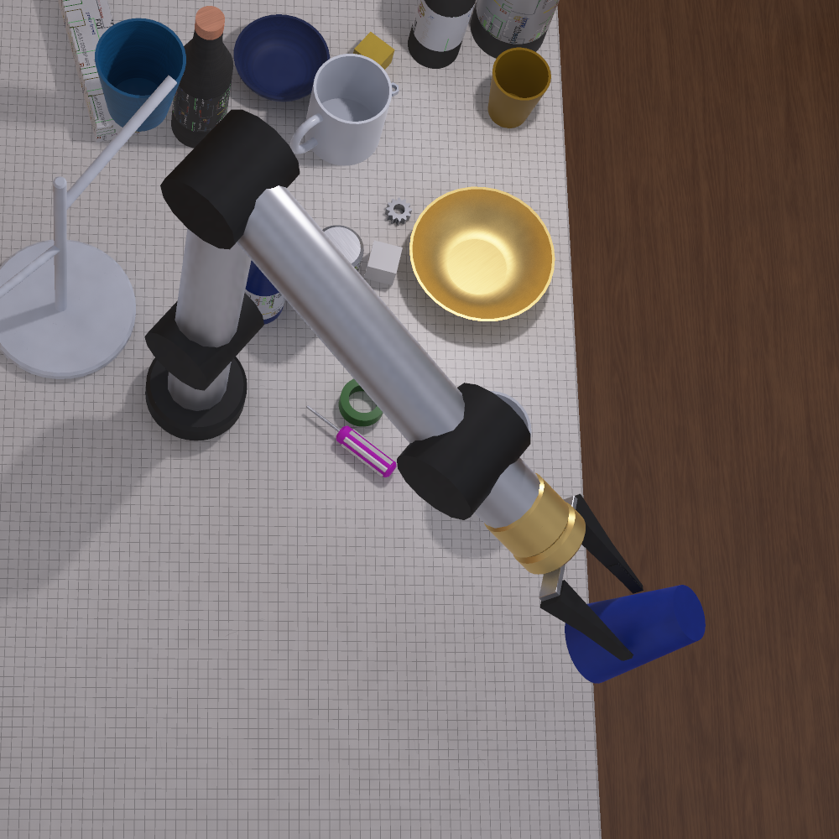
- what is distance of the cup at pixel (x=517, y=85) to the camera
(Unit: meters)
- 2.52 m.
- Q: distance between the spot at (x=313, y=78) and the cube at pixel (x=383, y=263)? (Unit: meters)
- 0.25 m.
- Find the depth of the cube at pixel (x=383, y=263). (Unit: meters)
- 2.41 m.
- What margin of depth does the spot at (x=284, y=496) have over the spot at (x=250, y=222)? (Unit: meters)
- 0.48 m.
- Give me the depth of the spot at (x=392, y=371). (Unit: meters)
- 1.88 m.
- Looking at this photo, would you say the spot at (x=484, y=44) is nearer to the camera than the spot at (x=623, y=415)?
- Yes.
